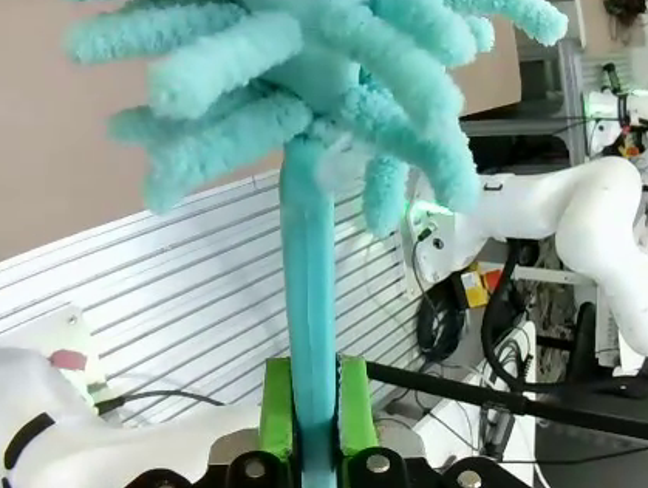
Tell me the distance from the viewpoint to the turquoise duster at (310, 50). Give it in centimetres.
9.5

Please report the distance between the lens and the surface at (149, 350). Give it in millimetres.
663

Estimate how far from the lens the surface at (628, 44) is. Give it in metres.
2.057

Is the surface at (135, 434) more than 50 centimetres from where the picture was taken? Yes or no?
No.

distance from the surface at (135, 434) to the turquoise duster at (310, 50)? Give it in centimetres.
38.0

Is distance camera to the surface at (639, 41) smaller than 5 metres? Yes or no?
Yes.

